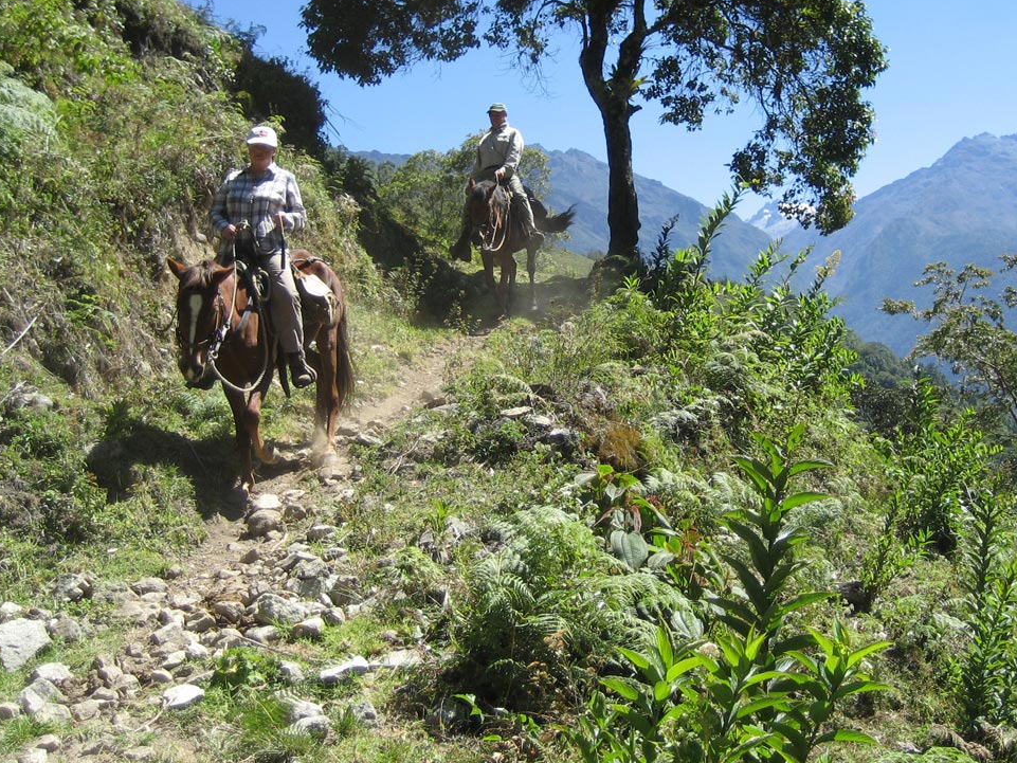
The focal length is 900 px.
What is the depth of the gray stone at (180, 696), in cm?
444.5
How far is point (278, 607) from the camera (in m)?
5.273
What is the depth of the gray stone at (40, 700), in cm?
437.9
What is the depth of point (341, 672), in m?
4.609
